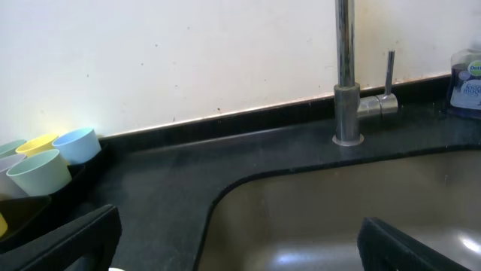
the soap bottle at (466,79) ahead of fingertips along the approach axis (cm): 28.7
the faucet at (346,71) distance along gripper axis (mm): 268
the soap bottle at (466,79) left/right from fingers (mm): 302 right
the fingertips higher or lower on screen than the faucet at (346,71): lower
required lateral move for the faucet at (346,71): right
